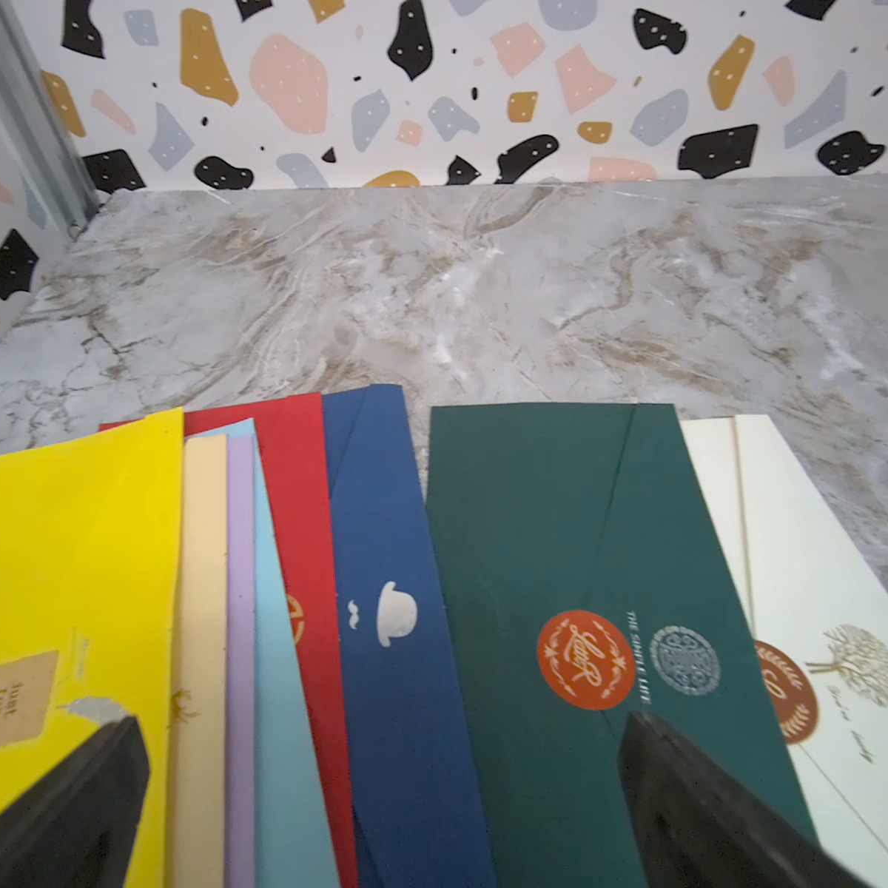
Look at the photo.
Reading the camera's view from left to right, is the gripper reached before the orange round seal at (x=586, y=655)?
yes
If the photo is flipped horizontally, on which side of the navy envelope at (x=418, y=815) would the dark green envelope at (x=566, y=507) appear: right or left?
left
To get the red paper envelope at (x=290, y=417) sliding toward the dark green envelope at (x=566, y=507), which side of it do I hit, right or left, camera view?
left
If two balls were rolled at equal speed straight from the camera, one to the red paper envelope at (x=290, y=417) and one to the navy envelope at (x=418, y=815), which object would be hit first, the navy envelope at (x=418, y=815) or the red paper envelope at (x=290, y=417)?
the navy envelope
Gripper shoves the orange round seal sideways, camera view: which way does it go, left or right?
right
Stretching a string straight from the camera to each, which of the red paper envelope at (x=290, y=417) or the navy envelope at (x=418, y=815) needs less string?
the navy envelope
